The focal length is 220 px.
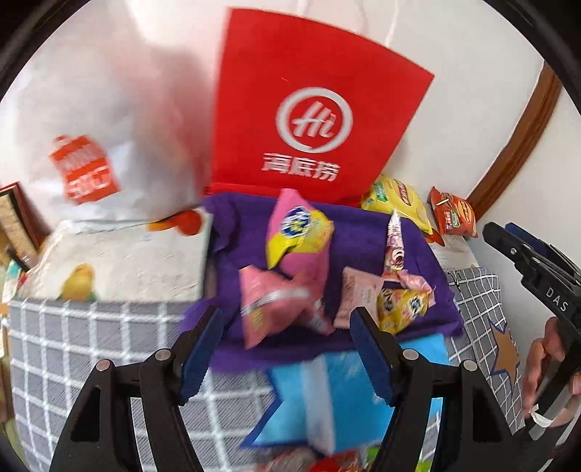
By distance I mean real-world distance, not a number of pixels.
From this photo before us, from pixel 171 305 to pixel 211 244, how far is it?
0.080 meters

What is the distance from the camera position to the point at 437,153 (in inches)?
14.64

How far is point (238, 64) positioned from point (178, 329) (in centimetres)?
26.4

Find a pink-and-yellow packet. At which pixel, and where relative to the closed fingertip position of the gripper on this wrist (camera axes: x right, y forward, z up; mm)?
[298,232], offset (13, 99, 54)

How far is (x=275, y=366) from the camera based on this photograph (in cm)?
18.2

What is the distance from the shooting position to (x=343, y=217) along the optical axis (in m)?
0.323

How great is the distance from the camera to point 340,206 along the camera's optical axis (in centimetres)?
31.8

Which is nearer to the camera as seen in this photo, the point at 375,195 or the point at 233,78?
the point at 233,78

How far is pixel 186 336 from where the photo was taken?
8.2cm

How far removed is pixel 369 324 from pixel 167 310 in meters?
0.191

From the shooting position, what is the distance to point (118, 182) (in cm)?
18.5

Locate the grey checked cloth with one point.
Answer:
(91, 327)

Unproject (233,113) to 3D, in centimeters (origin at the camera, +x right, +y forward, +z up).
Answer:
(-5.6, 19.9, 14.7)

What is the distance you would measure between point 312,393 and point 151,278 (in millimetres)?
208

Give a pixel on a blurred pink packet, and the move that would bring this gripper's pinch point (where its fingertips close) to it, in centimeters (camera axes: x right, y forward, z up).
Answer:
(269,305), offset (-1.4, 5.2, -1.0)

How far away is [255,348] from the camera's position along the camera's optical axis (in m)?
0.171

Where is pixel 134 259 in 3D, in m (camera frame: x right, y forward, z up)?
(-0.187, 0.229, -0.009)

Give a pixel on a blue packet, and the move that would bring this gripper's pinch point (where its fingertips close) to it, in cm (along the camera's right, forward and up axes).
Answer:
(327, 392), offset (3.1, 1.2, -7.1)

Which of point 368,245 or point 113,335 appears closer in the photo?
point 113,335

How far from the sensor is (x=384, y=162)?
0.865 ft

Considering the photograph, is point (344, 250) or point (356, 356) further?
point (344, 250)

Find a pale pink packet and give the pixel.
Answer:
(358, 294)
